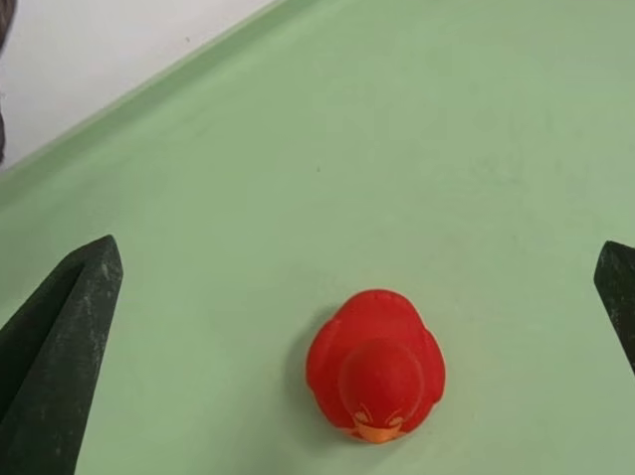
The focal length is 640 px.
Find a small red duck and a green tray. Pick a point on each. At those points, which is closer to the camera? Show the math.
Small red duck: pixel (374, 358), depth ≈ 19.7 cm
Green tray: pixel (542, 87), depth ≈ 28.3 cm
Comparison: 19.7 < 28.3
Answer: small red duck
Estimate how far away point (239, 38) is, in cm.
28.2
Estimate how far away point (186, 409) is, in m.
0.228
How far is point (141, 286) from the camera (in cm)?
24.4
